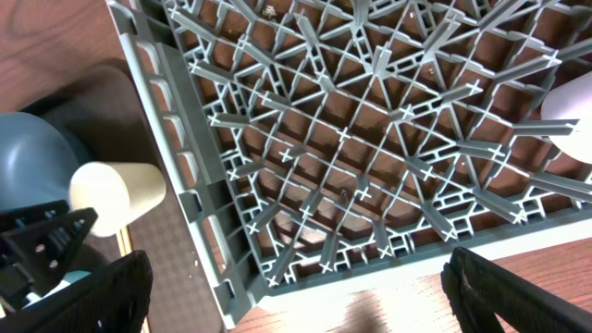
<question>Camera-to-surface at (498, 110) range, in millimetres?</question>
<answer>303 millimetres</answer>
<question>How far is the rack at (342, 139) from where the picture was taken, in millimetres? If it isn't there, say 'none'.</question>
<answer>330 millimetres</answer>
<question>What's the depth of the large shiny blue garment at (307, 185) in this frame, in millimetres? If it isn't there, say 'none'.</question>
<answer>none</answer>
